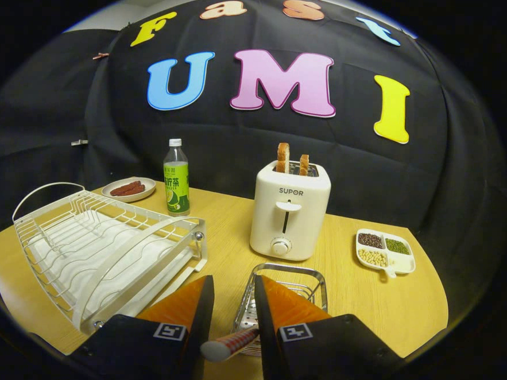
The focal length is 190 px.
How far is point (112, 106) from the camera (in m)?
0.648
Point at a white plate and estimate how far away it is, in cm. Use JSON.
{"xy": [146, 181], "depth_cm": 62.2}
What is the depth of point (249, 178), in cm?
64.3
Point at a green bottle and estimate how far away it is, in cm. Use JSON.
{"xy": [174, 161], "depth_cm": 39.0}
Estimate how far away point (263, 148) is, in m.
0.587
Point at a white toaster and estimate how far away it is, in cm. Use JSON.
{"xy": [292, 194], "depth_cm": 25.7}
